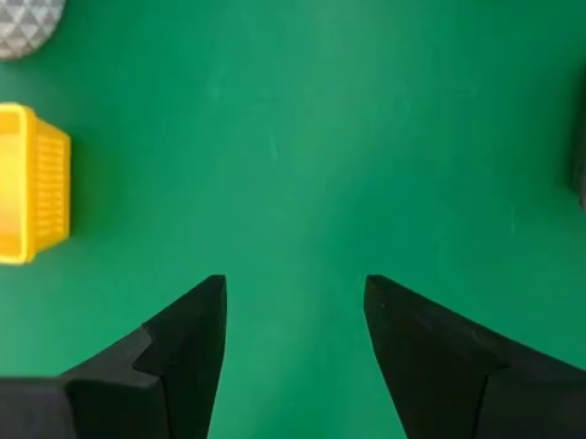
Query: Find the depth of the spot at (473, 207). Tell me briefly.
Result: Close to 28.2 centimetres.
Query: Which is the more distant of the spot at (298, 72) and the spot at (558, 377)? Tell me briefly.
Result: The spot at (298, 72).
Query: Is the gap between the camera and the spot at (26, 237) smaller than 50 centimetres?
Result: yes
Query: Estimate the distance from the camera to the spot at (261, 404). Tell me briefly.
Result: Roughly 31.6 centimetres.
Query: Which is closer to where the photo was taken from, the spot at (575, 359) or the spot at (451, 338)? Tell me briefly.
Result: Looks like the spot at (451, 338).
Query: distance between the spot at (575, 359) and the spot at (451, 338)? Tell me briefly.
Result: Straight line: 27.3 centimetres.
Query: Find the real distance, not the image one, between the spot at (261, 404) and the spot at (473, 207). Tell me briefly.
Result: 21.9 centimetres or so.
